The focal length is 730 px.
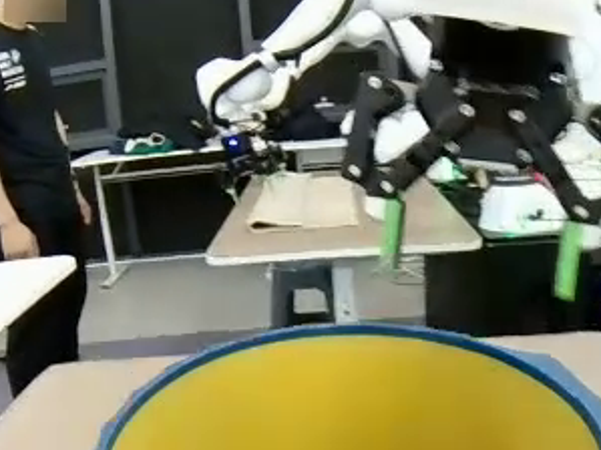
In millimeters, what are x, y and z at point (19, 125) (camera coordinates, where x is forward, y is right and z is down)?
(1969, -801, -302)

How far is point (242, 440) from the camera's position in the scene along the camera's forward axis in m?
0.12

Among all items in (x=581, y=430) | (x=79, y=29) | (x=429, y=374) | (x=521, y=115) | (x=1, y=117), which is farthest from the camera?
(x=79, y=29)

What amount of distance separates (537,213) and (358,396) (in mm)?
1581

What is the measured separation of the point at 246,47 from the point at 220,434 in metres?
4.49

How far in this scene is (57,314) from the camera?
6.662 feet

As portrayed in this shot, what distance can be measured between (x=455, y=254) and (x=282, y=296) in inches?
42.25

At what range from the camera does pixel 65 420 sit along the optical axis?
1.976 ft

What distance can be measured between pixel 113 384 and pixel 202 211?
380.5 centimetres

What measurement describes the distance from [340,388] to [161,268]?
4.34m

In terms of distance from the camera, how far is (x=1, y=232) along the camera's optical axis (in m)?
1.86

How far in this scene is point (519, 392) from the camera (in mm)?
116

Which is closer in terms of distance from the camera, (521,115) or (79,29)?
(521,115)

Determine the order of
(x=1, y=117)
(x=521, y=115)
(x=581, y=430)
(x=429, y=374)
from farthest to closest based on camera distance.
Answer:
(x=1, y=117)
(x=521, y=115)
(x=429, y=374)
(x=581, y=430)

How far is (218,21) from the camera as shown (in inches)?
173.71

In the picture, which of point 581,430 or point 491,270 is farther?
point 491,270

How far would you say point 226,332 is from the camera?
126.91 inches

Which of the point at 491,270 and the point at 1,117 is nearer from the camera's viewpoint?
the point at 491,270

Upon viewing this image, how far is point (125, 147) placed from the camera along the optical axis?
4179 millimetres

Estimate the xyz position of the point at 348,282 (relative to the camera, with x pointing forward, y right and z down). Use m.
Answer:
(1.579, 0.105, 0.124)

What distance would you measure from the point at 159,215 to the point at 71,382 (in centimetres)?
381.4

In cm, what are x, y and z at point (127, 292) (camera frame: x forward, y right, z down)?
(396.0, -96.3, 35.6)

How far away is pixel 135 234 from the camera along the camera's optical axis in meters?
4.46
